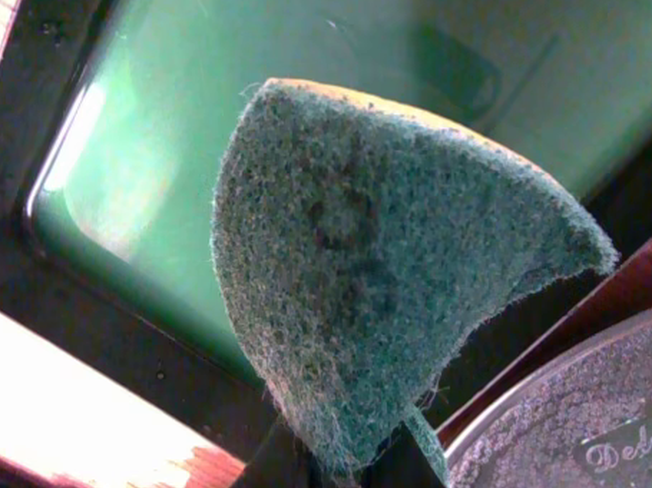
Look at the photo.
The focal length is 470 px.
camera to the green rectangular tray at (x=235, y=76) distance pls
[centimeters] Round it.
17
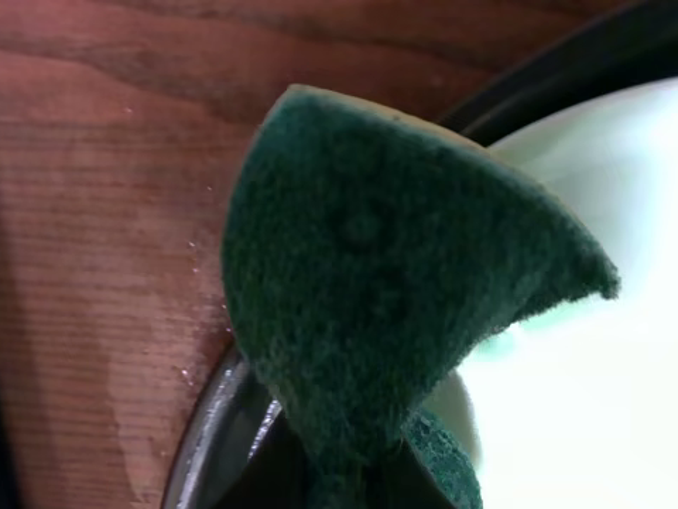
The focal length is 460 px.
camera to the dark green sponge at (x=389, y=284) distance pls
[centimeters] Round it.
7
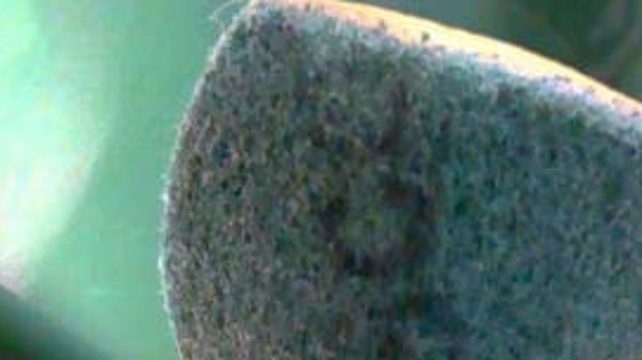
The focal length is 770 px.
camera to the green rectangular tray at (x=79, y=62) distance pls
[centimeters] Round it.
18
